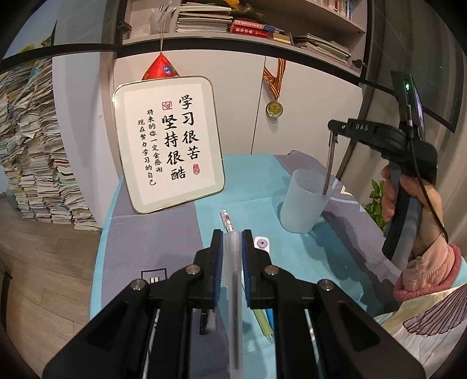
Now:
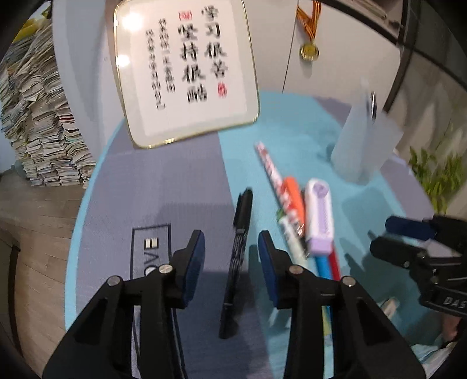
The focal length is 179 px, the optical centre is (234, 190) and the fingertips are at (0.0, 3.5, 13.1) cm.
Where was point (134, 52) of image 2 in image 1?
[130, 140]
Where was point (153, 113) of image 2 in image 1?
[147, 188]
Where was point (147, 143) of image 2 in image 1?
[145, 211]
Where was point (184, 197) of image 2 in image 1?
[173, 250]
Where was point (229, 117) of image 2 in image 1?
[202, 190]
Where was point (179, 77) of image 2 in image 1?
[164, 161]
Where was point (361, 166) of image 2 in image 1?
[301, 221]
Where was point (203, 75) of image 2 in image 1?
[182, 159]
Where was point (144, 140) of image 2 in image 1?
[142, 208]
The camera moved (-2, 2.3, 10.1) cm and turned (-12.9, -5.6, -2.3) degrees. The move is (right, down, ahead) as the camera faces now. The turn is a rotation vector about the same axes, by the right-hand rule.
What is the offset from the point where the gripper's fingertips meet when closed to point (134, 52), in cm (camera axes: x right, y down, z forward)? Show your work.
Match in image 1: (130, 140)
Lens distortion: too large to triangulate
Estimated depth: about 14.9 cm
Right of the camera: about -12.8 cm
Down from the camera: about -17.6 cm
From the fingertips = (right, down, depth) - fingertips = (-12.8, -17.6, 14.9) - (0.0, 3.5, 13.1) = (-12.8, -21.1, 1.8) cm
Is that point where the fingertips would close? no
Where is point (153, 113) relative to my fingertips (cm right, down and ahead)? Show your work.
Match in image 1: (147, 188)
Lens distortion: too large to triangulate
Estimated depth: about 19.9 cm
Right of the camera: about -10.4 cm
Down from the camera: about -9.9 cm
From the fingertips = (right, down, depth) - fingertips = (-10.4, -9.9, 19.9) - (0.0, 3.5, 13.1) = (-10.4, -13.4, 6.8) cm
Is that point where the fingertips would close? no
